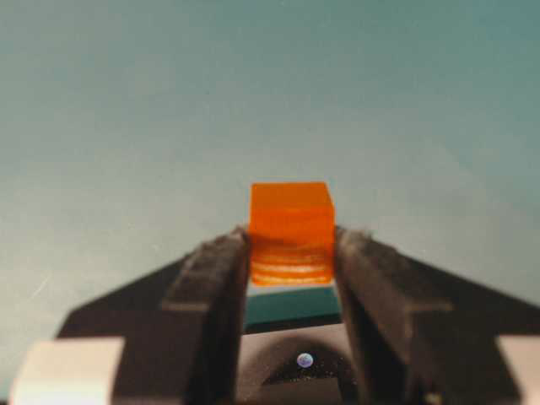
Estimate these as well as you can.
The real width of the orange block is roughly 2.2 cm.
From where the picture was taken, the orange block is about 14.1 cm away.
